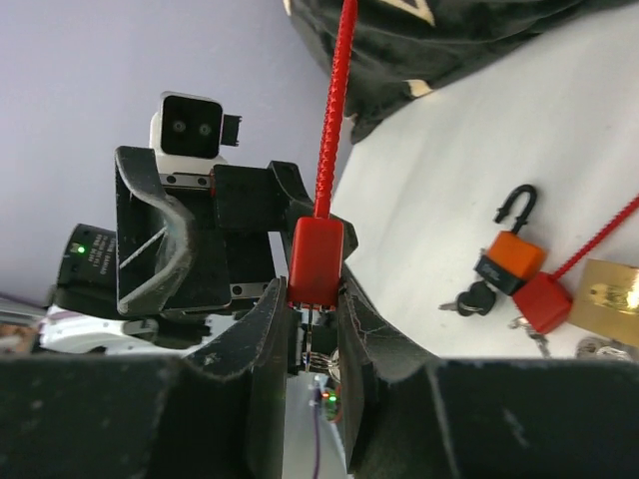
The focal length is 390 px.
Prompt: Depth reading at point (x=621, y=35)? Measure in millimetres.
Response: Roughly 282 mm.

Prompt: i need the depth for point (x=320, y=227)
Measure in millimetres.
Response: Depth: 137 mm.

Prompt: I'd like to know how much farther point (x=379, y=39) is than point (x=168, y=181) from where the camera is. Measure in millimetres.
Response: by 153 mm

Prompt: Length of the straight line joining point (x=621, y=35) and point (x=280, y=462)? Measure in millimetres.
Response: Somewhere around 363 mm.

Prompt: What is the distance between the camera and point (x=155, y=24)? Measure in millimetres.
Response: About 585 mm.

